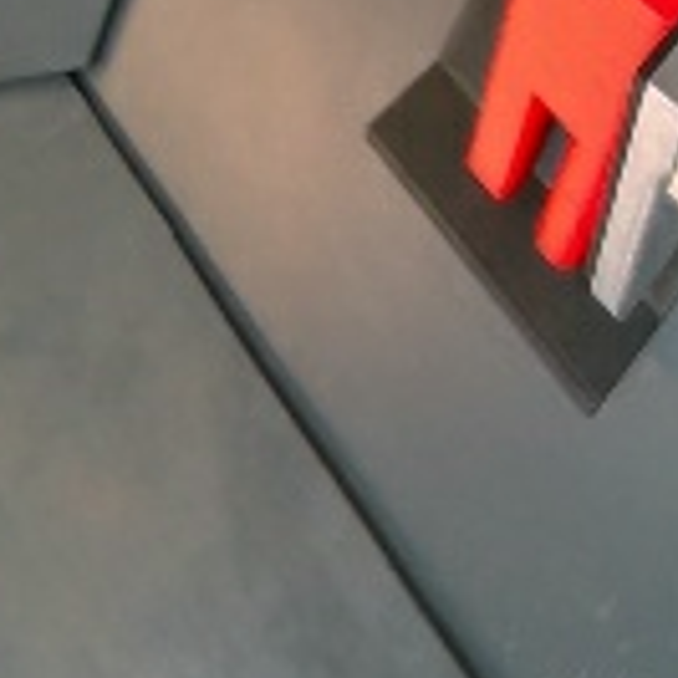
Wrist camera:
in the picture how much farther away pixel [339, 481] is than pixel [588, 155]
(Unit: inches)
Answer: Around 5.6 inches, I think.
How much distance separates the camera from pixel [655, 216] in inches?
Answer: Pixel [655, 216] sits about 4.7 inches away.
does the camera sit more than 10 inches from pixel [405, 349]
True or false?
Answer: True
What distance separates pixel [252, 395] from the camera in inches?
Answer: It's about 15.6 inches away.
In this picture, how far from the camera is pixel [226, 619] in inches?
Answer: 14.6 inches, roughly.
depth from camera for pixel [349, 466]
(Unit: inches)
Answer: Estimated at 15.4 inches.
